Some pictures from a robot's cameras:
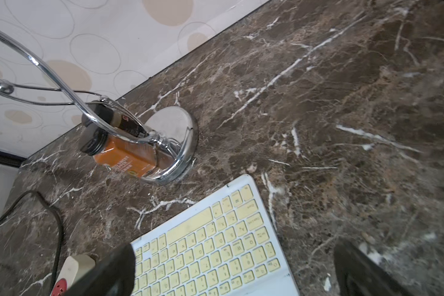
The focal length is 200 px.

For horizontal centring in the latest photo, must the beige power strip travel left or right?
right

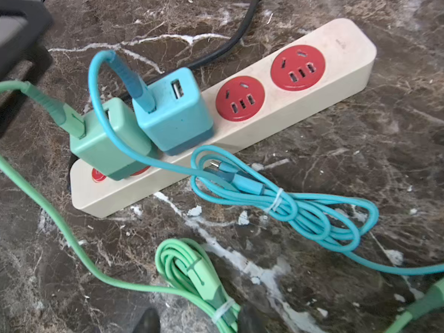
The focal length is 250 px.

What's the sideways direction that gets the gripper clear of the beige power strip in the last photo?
left

